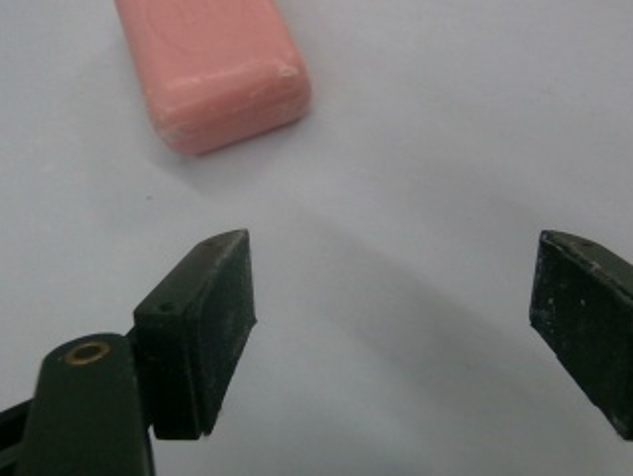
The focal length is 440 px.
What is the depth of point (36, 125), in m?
0.161
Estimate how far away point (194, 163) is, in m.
0.153
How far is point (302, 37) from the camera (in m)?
0.173
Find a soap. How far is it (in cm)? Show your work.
Location: (210, 65)
Endpoints: (141, 81), (289, 35)
Size in pixels = √((289 - 141)² + (81 - 35)²) = 155 px
Real size ≈ 4.9 cm
Distance = focal length · real size / size in pixels = 440 · 4.9 / 155 = 13.9 cm
